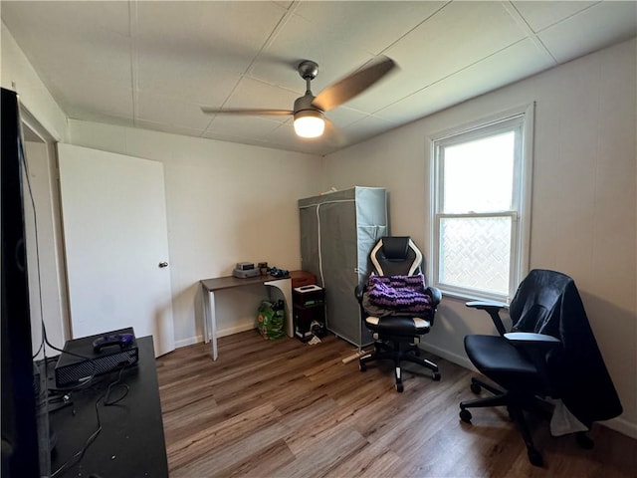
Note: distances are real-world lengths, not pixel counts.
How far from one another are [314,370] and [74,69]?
2.82 meters

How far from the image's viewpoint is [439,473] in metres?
1.43

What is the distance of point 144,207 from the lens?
2.58 meters

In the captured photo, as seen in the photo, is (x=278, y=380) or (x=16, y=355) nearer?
(x=16, y=355)

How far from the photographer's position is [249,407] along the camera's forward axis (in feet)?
6.42

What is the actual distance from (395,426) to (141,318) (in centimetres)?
240

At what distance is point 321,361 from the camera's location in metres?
2.56

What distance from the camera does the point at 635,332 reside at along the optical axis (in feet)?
5.18

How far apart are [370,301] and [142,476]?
6.29ft

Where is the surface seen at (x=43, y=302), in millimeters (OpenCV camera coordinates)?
(-2182, 501, 2109)

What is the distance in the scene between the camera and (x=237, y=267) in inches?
127

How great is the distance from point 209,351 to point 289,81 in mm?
2690

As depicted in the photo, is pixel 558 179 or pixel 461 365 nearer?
pixel 558 179

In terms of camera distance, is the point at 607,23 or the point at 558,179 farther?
the point at 558,179

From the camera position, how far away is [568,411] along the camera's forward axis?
1.56 metres

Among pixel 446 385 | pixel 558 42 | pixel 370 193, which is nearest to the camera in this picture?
pixel 558 42

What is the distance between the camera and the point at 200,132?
2.89 metres

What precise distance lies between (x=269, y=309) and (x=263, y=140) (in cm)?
202

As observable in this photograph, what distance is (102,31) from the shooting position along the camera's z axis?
139 centimetres

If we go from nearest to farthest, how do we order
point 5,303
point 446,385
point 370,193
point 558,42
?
point 5,303 → point 558,42 → point 446,385 → point 370,193

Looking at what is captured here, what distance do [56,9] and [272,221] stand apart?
254 centimetres

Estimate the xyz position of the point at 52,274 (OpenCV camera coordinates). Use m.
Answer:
(-2.14, 0.28, 2.14)

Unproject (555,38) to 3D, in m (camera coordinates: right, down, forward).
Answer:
(1.36, -1.15, 1.53)
